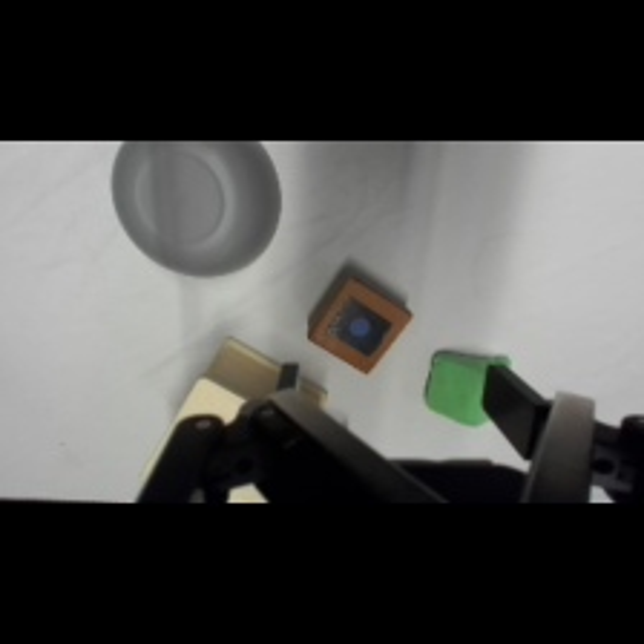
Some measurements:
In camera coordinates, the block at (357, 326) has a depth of 39.8 centimeters.
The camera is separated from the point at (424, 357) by 45.3 centimeters.
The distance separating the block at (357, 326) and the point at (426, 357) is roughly 11.8 centimeters.
